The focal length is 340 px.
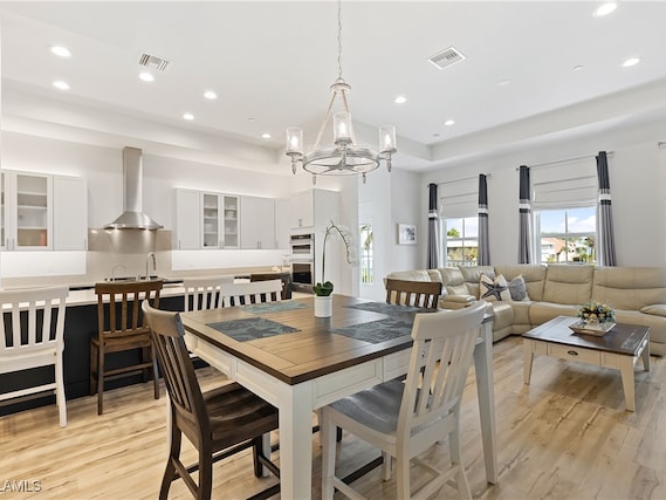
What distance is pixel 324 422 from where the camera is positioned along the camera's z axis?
161 cm

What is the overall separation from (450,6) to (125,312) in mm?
3501

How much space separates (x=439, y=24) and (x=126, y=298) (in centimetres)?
345

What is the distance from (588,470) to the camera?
1.91m

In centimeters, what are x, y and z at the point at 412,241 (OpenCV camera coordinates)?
(165, -17, 702)

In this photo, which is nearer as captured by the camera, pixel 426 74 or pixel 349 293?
pixel 426 74

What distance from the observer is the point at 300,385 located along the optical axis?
44.6 inches

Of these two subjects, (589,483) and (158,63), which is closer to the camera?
(589,483)

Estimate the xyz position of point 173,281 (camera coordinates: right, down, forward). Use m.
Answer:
(-2.38, 0.47, 5.07)

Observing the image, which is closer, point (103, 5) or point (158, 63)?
point (103, 5)

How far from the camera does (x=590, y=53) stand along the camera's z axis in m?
3.29

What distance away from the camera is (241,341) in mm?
1528

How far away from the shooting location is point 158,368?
300 cm

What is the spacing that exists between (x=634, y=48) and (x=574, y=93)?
902mm

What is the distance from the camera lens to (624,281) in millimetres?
4545

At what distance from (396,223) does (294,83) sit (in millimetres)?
3657

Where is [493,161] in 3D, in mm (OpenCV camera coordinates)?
(2935, -1629, 6183)

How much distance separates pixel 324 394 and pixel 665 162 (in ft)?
19.2

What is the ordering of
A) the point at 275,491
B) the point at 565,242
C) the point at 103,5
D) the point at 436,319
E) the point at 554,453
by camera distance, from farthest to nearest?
the point at 565,242 > the point at 103,5 > the point at 554,453 > the point at 275,491 > the point at 436,319

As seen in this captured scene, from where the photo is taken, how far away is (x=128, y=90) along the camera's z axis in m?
3.79

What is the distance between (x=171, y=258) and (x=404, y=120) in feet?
13.7

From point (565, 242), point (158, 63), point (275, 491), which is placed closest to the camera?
point (275, 491)

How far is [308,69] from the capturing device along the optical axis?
136 inches
